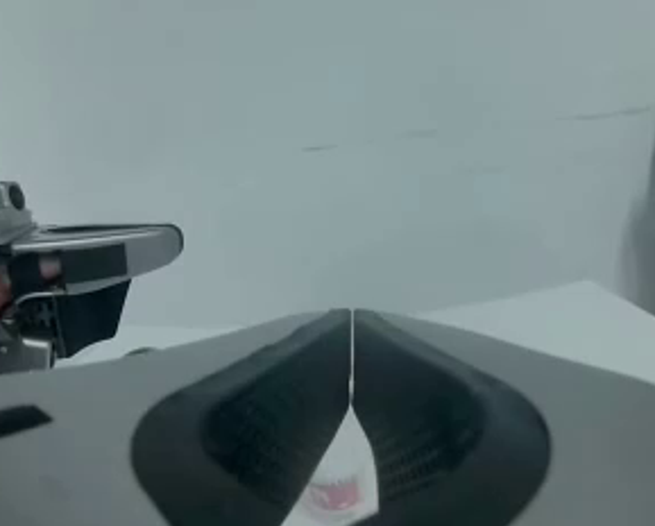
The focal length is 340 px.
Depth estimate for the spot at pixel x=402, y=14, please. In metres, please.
0.652 m

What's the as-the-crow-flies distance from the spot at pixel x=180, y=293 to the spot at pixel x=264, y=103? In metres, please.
0.548 m

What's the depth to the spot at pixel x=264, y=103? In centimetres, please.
74.8 cm

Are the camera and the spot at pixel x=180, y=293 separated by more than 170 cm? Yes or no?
no

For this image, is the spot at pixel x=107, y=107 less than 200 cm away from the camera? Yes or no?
yes

